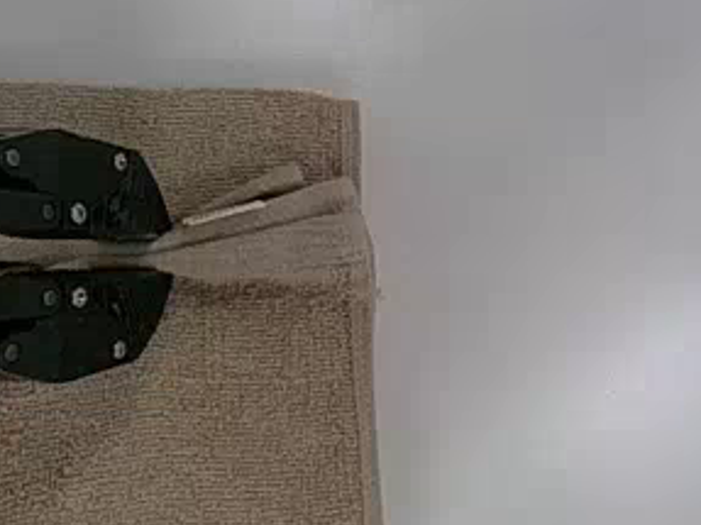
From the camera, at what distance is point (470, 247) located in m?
0.26

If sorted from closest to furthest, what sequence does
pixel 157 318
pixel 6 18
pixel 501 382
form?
pixel 157 318 < pixel 6 18 < pixel 501 382

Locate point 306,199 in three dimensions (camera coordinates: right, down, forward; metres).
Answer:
(-0.017, -0.025, 0.205)

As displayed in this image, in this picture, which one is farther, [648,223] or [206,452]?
[648,223]

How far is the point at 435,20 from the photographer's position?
253 mm

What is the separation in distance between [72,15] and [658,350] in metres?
0.33

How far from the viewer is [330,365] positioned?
0.721 feet

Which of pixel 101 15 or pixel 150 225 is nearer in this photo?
pixel 150 225

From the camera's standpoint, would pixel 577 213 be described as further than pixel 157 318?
Yes

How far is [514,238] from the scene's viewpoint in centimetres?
26.4

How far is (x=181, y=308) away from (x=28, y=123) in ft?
0.31

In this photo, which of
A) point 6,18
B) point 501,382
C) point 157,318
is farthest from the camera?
point 501,382

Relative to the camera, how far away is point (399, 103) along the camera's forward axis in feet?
0.82

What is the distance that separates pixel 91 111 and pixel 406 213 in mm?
141

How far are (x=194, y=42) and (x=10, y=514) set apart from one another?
0.20 meters

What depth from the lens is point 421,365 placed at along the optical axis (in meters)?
0.25

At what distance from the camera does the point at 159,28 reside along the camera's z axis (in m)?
0.22

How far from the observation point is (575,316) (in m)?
0.27

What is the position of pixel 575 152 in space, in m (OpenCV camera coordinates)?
(0.116, -0.057, 0.272)

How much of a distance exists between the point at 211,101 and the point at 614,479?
272mm

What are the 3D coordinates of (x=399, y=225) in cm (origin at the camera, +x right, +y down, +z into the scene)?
(2.3, -1.7, 25.0)

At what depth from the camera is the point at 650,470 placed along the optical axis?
28.4 cm

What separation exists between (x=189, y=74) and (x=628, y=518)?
0.31 m
